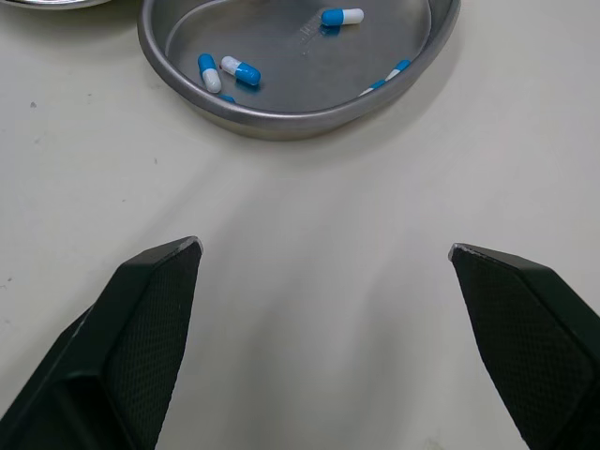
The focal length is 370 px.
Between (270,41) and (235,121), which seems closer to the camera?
(235,121)

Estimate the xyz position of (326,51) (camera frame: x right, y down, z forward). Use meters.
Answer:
(0.014, -0.091, 0.188)

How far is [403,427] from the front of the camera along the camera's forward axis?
0.125 metres

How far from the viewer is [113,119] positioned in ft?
0.515

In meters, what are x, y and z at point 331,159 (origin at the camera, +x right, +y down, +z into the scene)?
(0.014, -0.030, 0.162)

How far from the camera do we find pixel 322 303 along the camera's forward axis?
0.138 m

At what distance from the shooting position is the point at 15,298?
128 millimetres

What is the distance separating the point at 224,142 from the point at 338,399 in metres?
0.112

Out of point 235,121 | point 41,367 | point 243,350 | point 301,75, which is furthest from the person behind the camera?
point 301,75

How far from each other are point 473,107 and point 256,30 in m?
0.116

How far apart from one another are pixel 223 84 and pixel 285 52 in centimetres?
3.7

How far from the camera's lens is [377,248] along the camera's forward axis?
0.487 ft

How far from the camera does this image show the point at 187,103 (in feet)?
0.536

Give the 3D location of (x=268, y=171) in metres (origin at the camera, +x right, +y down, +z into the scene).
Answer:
(-0.013, -0.024, 0.157)

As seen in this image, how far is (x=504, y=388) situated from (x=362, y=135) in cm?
12.1

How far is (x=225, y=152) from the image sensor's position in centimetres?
15.7

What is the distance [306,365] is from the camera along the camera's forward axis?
12.9 centimetres

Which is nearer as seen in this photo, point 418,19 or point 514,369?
point 514,369

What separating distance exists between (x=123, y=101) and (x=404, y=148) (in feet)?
0.418

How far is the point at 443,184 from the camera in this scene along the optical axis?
0.163m

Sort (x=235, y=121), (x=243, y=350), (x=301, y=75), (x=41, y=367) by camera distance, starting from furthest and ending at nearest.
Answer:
(x=301, y=75), (x=235, y=121), (x=243, y=350), (x=41, y=367)

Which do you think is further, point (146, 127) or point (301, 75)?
point (301, 75)
